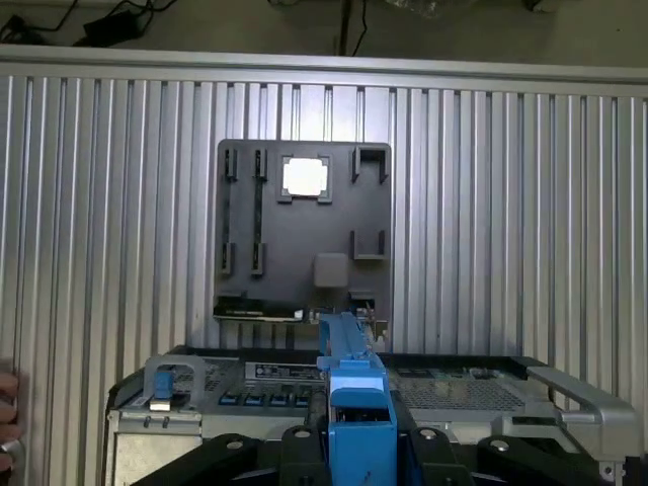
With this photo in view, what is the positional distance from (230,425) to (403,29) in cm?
140.2

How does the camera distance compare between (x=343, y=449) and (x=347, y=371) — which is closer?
(x=343, y=449)

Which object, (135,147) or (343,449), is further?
(135,147)

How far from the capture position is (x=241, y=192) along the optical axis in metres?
0.470

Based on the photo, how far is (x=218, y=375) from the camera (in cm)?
39.8

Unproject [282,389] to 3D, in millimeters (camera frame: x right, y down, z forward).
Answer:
(-38, 134, 377)

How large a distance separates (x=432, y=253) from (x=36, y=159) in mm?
488

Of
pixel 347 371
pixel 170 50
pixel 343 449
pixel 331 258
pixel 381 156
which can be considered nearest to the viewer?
pixel 343 449

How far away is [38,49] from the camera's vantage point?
1.562ft

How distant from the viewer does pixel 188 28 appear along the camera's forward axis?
4.346 feet

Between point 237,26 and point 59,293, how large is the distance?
3.867ft

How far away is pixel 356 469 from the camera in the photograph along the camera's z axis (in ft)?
0.377

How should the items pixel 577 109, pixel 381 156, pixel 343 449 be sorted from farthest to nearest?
1. pixel 577 109
2. pixel 381 156
3. pixel 343 449

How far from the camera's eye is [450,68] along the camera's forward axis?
1.604 feet

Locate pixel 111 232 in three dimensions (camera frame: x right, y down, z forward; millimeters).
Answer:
(-251, -18, 470)

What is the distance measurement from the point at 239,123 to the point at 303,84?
0.091 meters

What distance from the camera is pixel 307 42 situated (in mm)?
1336

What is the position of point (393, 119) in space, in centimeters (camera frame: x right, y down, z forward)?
(8.6, -15.6, 48.7)

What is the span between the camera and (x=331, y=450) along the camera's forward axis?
11.5cm

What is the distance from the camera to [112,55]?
1.562 feet

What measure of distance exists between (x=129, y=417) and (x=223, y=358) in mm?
162

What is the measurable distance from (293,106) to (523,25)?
1.280 metres

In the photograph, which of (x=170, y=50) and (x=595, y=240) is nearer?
(x=595, y=240)
